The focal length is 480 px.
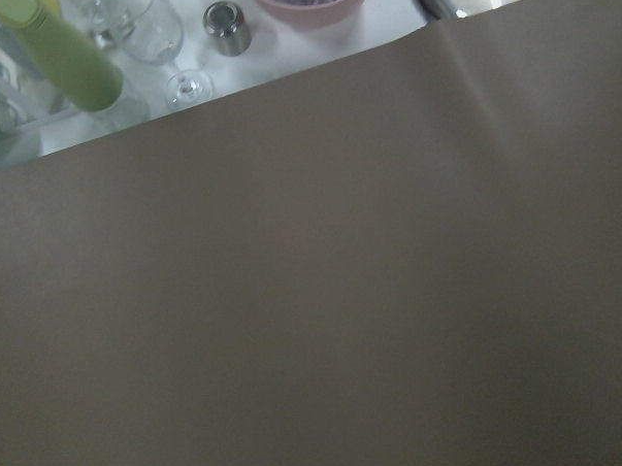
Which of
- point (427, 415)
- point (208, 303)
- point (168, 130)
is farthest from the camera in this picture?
point (168, 130)

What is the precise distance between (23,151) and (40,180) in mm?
43

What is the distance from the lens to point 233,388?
478mm

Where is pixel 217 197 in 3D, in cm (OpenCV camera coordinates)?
(-10.0, -3.8, 51.1)

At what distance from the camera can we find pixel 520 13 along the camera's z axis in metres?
0.521

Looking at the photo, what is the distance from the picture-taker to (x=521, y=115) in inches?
19.84

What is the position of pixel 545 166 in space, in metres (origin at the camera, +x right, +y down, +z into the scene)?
(0.240, -0.068, 0.494)

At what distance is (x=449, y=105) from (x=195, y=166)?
0.913 ft

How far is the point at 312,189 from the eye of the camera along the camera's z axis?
50.6 centimetres

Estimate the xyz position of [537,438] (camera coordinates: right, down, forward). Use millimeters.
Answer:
(215, 195, 451)

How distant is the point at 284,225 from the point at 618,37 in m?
0.407

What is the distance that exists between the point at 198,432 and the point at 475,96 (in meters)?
0.448

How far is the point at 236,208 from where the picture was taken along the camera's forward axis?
508 mm

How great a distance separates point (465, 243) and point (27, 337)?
46.6 cm

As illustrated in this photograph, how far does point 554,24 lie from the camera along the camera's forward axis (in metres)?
0.518

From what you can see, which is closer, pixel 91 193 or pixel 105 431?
pixel 105 431

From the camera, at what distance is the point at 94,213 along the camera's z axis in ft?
1.698

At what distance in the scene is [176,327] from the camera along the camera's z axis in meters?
0.492

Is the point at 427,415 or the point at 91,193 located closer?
the point at 427,415

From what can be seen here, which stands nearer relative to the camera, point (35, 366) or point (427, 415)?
point (427, 415)

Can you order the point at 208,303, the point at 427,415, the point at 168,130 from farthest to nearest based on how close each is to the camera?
the point at 168,130 > the point at 208,303 > the point at 427,415

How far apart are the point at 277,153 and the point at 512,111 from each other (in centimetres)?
25.0

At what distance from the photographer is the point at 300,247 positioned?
0.497m
